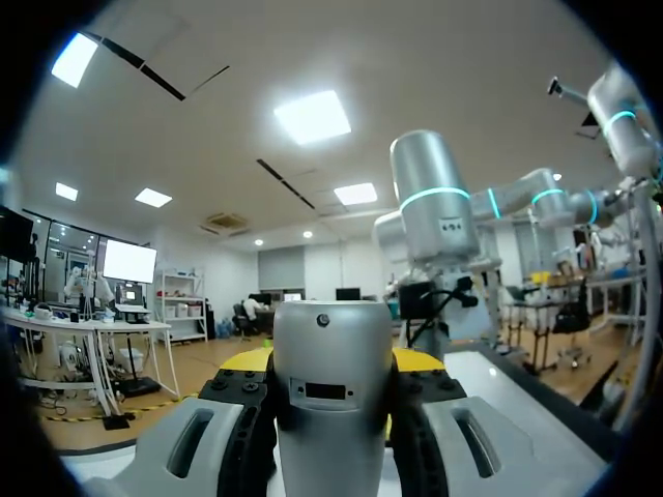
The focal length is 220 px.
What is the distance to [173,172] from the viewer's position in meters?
2.219

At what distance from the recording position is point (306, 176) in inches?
114.77

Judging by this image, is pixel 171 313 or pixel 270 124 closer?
pixel 270 124

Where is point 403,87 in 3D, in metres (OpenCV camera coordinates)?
(0.595, -1.502, 1.465)

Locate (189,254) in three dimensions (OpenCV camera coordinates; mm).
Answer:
(-3409, -37, 4255)

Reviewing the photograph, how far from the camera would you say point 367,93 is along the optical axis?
5.152 feet

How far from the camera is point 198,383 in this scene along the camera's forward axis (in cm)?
179.9

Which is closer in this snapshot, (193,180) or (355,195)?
(193,180)

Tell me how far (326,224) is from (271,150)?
7.973 feet

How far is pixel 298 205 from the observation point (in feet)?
12.432

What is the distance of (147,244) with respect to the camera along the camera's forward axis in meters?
3.624

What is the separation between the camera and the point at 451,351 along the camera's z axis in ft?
2.163

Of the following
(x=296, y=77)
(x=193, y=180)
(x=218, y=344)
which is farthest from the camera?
(x=218, y=344)

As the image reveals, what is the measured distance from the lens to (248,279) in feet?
18.632

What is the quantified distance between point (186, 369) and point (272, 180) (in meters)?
2.924

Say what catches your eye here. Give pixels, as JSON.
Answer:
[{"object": "silver inspection probe", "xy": [328, 330]}]

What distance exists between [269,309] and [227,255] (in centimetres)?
179.3

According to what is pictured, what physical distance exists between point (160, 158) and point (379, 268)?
466.9cm
